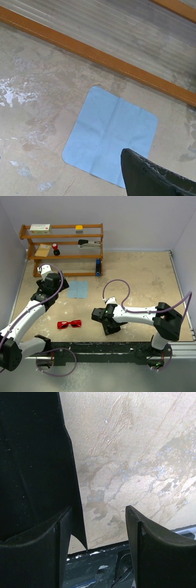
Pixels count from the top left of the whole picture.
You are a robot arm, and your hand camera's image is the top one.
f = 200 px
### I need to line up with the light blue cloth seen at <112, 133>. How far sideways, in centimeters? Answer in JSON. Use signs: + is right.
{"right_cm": 7.7}

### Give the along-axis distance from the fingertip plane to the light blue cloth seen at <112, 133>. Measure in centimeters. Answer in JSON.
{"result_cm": 12.4}

